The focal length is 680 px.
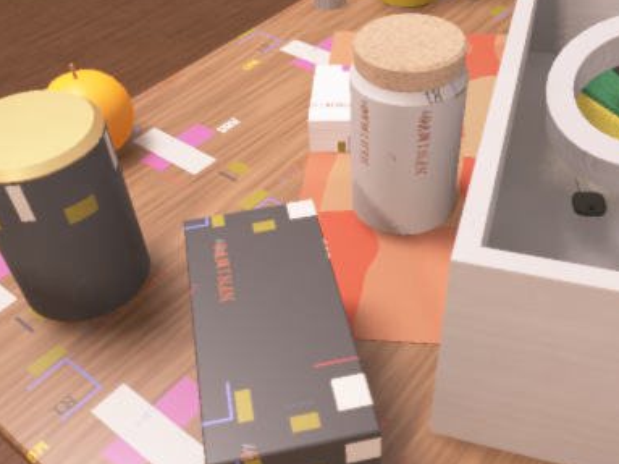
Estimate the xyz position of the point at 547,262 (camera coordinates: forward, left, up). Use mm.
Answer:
(239, -84, -11)

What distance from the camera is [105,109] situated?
468mm

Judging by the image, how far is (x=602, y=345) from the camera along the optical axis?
0.25 m

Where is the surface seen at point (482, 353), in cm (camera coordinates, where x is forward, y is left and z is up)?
(27.2, -7.0, -4.9)

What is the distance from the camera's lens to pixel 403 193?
0.39 metres

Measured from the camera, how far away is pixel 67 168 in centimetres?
32.2

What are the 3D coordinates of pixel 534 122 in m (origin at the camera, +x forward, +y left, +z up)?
(0.498, -0.165, 0.080)

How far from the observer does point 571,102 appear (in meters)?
0.35

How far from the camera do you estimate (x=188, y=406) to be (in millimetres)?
345

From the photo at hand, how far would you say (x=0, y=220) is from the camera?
0.33 meters

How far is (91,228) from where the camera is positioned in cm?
34.9

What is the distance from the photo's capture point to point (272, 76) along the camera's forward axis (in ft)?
1.87
